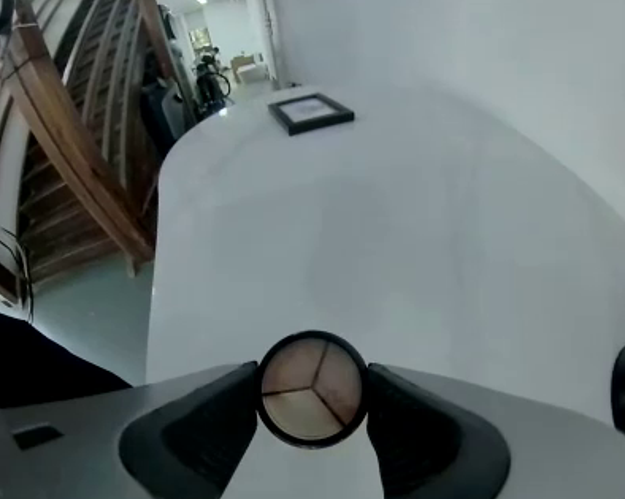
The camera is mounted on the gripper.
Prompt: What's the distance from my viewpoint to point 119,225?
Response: Roughly 1039 millimeters.

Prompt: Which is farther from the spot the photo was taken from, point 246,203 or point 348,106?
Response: I think point 348,106.

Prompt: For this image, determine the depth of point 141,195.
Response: Around 1442 millimeters.

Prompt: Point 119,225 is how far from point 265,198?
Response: Best guess: 1229 millimeters.

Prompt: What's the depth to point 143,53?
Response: I'd say 1626 millimeters.

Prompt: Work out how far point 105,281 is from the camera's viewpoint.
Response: Maybe 1196 millimeters.

